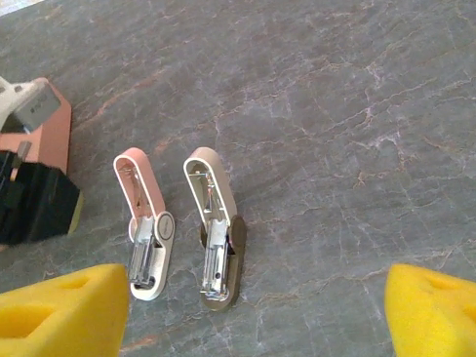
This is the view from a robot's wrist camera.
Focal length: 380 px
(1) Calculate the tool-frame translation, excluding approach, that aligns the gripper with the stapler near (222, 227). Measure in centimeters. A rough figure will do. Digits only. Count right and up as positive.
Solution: (-2, -11)
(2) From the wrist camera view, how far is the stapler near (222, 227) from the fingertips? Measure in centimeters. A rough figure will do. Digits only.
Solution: 19
